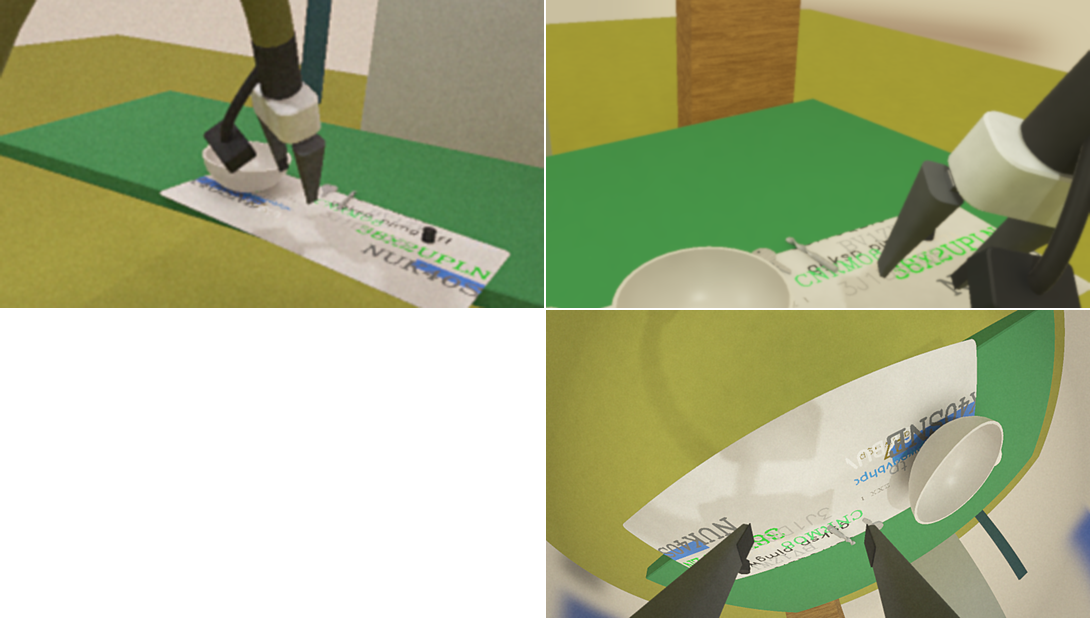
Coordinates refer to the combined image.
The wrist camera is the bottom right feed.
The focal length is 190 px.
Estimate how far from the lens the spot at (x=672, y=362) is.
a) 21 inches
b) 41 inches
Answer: a)
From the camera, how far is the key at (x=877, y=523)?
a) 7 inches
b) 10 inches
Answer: b)
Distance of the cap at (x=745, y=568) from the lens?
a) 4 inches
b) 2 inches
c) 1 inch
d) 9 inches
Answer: d)
